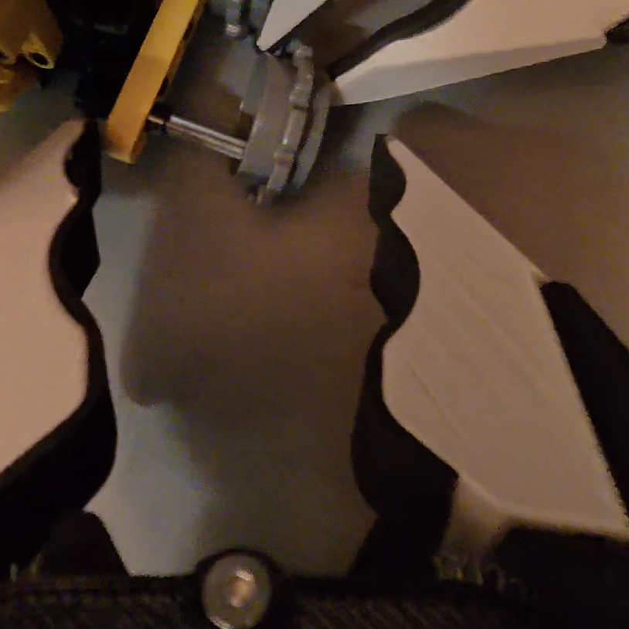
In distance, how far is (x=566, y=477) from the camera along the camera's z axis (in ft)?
0.240

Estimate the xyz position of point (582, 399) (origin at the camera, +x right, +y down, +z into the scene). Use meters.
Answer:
(0.031, 0.009, 0.081)

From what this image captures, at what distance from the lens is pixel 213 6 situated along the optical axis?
0.452ft

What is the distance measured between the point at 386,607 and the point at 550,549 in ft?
0.064

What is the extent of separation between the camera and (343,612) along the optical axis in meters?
0.057

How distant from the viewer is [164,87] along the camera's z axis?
0.440 ft

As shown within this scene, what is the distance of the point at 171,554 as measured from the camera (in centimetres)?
14.8

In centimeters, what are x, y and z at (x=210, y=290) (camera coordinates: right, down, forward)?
(-2.7, -0.8, 15.3)

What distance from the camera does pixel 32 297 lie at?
8.4cm

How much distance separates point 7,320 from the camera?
8.1 cm

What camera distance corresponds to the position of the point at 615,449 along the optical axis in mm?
76

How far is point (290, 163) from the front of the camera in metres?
0.127

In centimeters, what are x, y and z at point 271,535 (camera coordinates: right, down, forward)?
(-1.1, 4.7, 15.1)
